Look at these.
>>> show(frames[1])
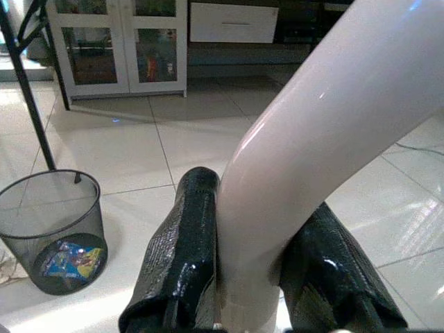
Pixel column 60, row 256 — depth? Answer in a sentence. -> Along the camera's viewing axis, pixel column 60, row 256 is 642 millimetres out.
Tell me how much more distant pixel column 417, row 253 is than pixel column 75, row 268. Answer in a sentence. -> Along the optical axis, pixel column 417, row 253 is offset behind pixel column 75, row 268 by 195 millimetres.
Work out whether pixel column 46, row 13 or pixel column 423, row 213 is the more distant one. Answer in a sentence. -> When pixel column 46, row 13 and pixel column 423, row 213 are compared by camera distance, the farther is pixel column 46, row 13.
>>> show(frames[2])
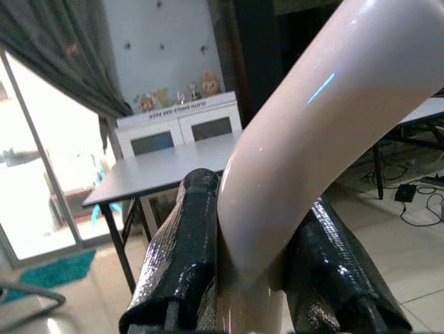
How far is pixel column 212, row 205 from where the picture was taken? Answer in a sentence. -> Along the camera's viewing axis, pixel column 212, row 205 is 72 millimetres out.
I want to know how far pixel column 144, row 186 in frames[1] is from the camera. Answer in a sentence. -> Relative to the camera, pixel column 144, row 186 in frames[1] sits at a depth of 1020 millimetres.
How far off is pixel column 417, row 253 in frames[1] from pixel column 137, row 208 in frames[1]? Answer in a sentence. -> distance from pixel column 137, row 208 in frames[1] to pixel column 417, row 253 in frames[1] is roughly 904 millimetres
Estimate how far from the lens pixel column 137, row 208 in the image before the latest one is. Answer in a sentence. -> The distance between the lens and pixel column 137, row 208 in the image before the latest one is 933 millimetres.
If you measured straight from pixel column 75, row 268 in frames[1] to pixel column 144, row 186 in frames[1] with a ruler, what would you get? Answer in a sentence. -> The distance of pixel column 75, row 268 in frames[1] from pixel column 144, row 186 in frames[1] is about 388 millimetres.
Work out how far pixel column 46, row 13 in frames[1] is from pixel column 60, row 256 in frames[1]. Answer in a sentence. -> The distance of pixel column 46, row 13 in frames[1] from pixel column 60, row 256 in frames[1] is about 1139 millimetres.
